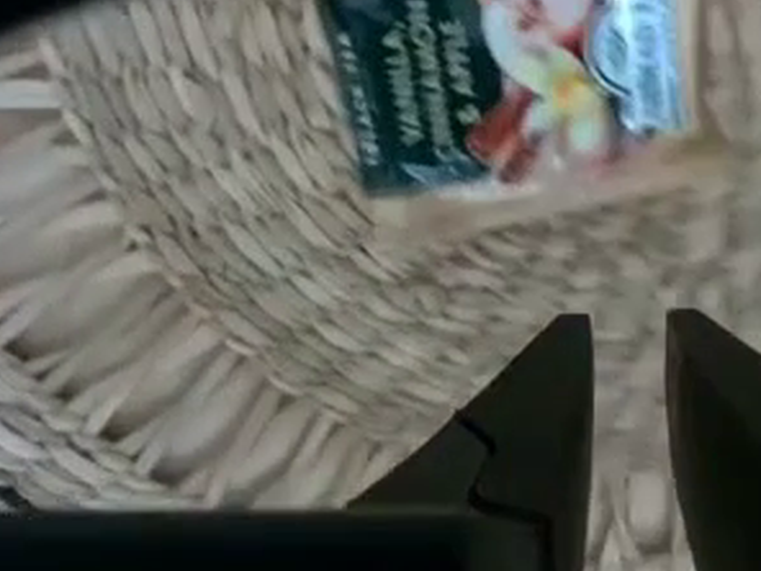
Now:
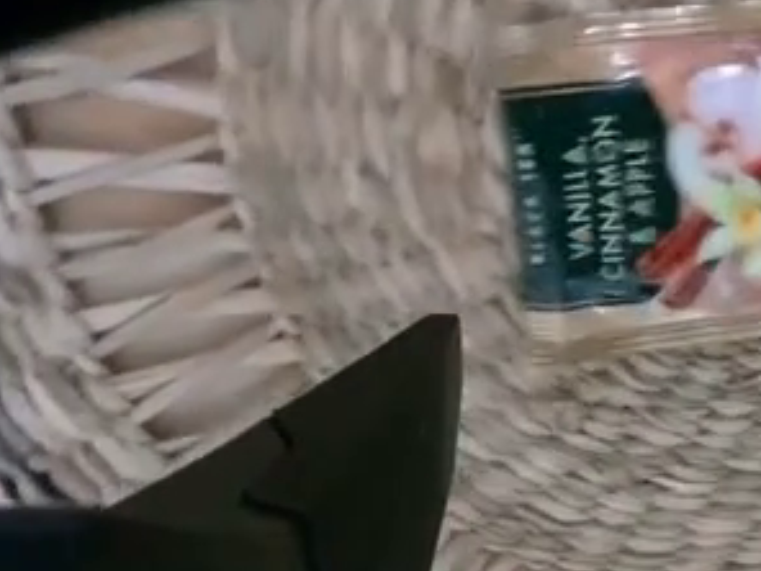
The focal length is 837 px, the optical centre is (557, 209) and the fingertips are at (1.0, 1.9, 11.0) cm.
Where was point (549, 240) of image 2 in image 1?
[381, 128]
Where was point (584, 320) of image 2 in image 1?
[428, 204]
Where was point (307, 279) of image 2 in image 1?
[150, 187]
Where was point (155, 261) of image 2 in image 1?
out of view
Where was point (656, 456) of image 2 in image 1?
[520, 334]
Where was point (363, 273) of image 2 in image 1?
[206, 177]
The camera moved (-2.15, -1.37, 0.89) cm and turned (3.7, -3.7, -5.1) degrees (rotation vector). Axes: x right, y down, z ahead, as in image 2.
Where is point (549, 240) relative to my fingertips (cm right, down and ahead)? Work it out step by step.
In image 1: (381, 128)
Lens distortion: small
With the camera's turn undone = (381, 128) rotated by (-3.7, 3.7, 5.1) degrees = (443, 170)
Shift in x = 443 - 549 = -106 px
Pixels from centre = 443 - 557 = -114 px
Depth = (focal length * move right - pixels from centre * move ahead) / shift = (837 * (-2.15) - (-114) * 0.89) / (-106) = (-1799.55 - (-101.46)) / (-106) = -1698.09 / (-106) = 16.0 cm
Right of the camera = (x - centre x) * depth / focal length = (549 - 557) * 16.0 / 837 = -0.2 cm
Down from the camera = (y - centre y) * depth / focal length = (240 - 209) * 16.0 / 837 = 0.6 cm
From the fingertips = (right, down, depth) - fingertips = (-0.2, 0.6, 16.0) - (1.0, 1.9, 11.0) = (-1.2, -1.3, 5.0) cm
Between the fingers? no
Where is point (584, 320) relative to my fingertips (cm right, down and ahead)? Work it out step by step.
In image 1: (428, 204)
Lens distortion: small
With the camera's turn undone = (428, 204) rotated by (-3.7, 3.7, 5.1) degrees = (481, 249)
Shift in x = 481 - 584 = -103 px
Pixels from centre = 481 - 557 = -76 px
Depth = (focal length * move right - pixels from centre * move ahead) / shift = (837 * (-2.15) - (-76) * 0.89) / (-103) = (-1799.55 - (-67.64)) / (-103) = -1731.91 / (-103) = 16.8 cm
Right of the camera = (x - centre x) * depth / focal length = (584 - 557) * 16.8 / 837 = 0.5 cm
Down from the camera = (y - centre y) * depth / focal length = (320 - 209) * 16.8 / 837 = 2.2 cm
From the fingertips = (right, down, depth) - fingertips = (0.5, 2.2, 16.8) - (1.0, 1.9, 11.0) = (-0.5, 0.3, 5.8) cm
Between the fingers? no
